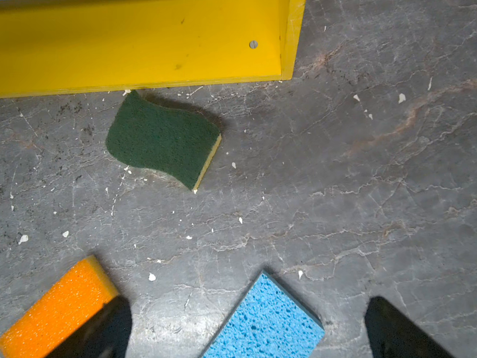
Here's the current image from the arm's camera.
Find the true width of the green sponge at (159,137). Use centimeters. Round it. Reply in plain English.
About 6 cm.
Tell me how far into the scene the green sponge at (159,137) sits, measured from the camera. Use centimeters. Round it. Reply in plain English.
Maybe 26 cm.
What's the depth to the light blue sponge at (260,349), in centimeters? Round it. Reply in plain English.
Approximately 23 cm.
How long is the green sponge at (159,137), measured along its longest visible side, in centimeters? Round it. Reply in plain English.
It comes to about 12 cm.
Tell me the distance from the camera to the yellow underside at (168,35). Use centimeters. Round it. Reply in plain English.
Somewhere near 29 cm.
